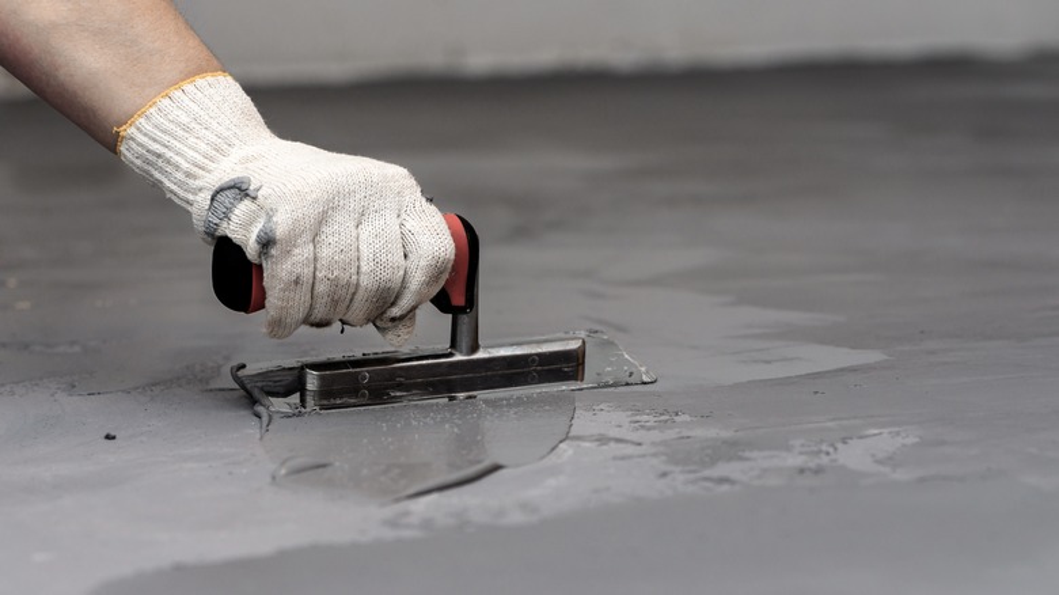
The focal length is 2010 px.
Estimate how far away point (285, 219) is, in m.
1.020
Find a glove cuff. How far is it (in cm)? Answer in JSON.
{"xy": [192, 139], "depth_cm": 105.7}
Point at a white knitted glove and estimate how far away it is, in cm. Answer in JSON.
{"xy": [293, 209], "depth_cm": 102.3}
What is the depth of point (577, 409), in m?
1.089
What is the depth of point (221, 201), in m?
1.038
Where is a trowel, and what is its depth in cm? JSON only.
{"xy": [421, 364], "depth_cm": 111.1}
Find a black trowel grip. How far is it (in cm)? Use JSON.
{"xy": [251, 276], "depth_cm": 103.9}
